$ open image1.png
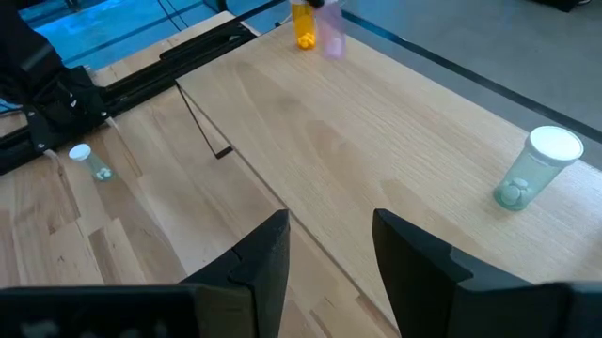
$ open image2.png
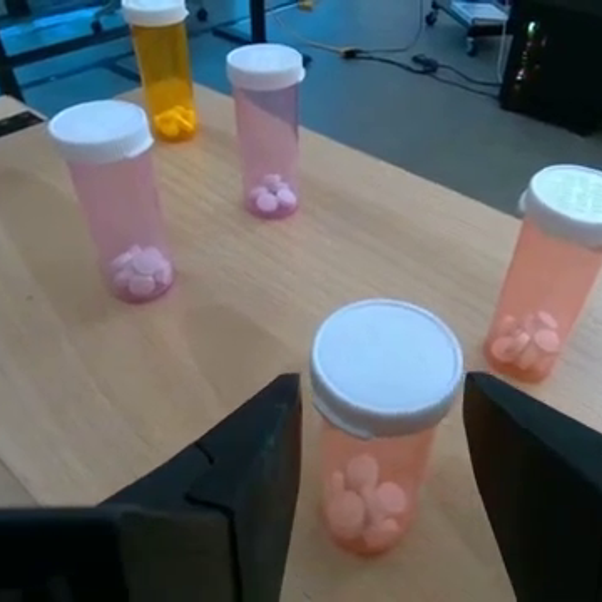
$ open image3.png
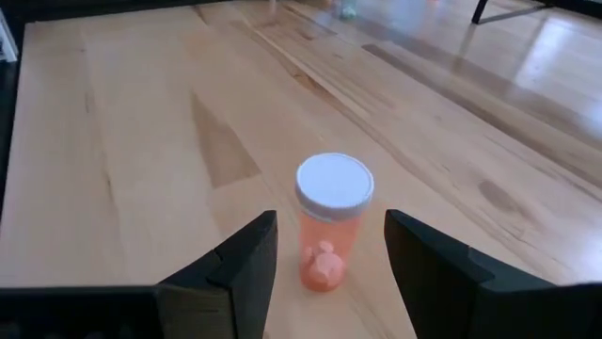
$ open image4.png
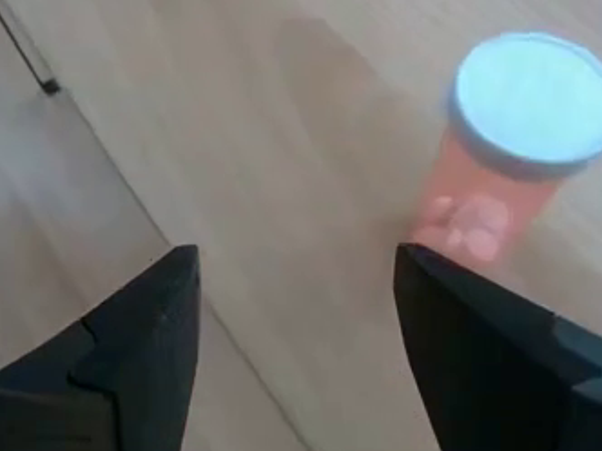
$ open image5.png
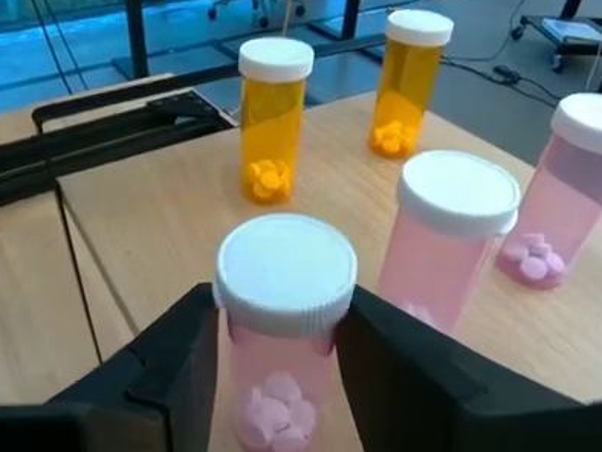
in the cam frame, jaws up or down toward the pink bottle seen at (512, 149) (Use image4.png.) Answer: The answer is up.
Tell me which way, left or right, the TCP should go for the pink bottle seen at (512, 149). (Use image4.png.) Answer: Right, judging by the image.
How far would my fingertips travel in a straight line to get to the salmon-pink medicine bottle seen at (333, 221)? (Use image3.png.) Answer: About 11 mm.
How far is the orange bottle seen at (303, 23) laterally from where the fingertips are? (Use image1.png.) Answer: 16 mm to the left or so.
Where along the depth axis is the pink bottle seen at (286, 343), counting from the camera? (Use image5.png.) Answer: Close to 89 mm.
